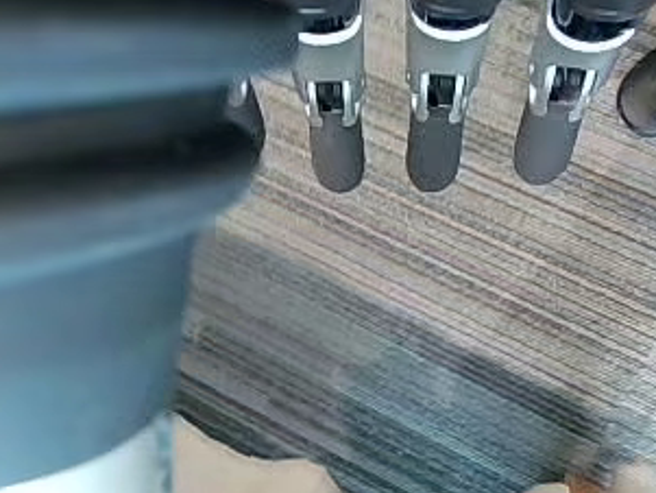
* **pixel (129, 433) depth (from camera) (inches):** 2.7
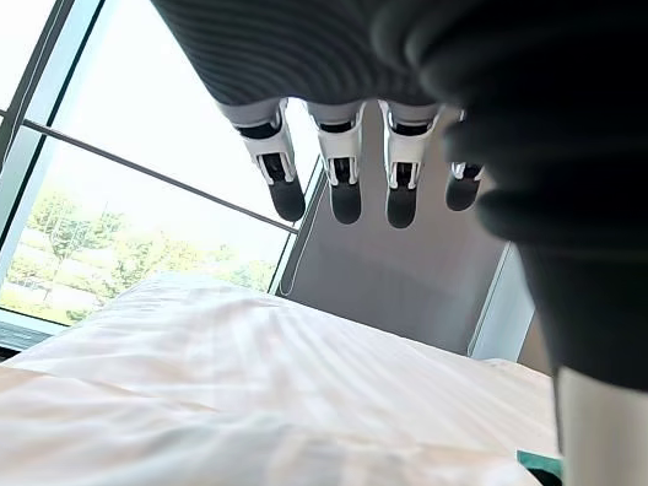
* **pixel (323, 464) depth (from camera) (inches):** 7.6
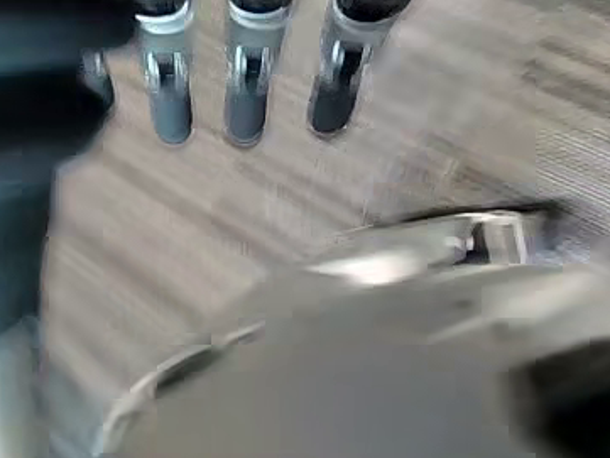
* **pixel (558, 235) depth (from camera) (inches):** 26.0
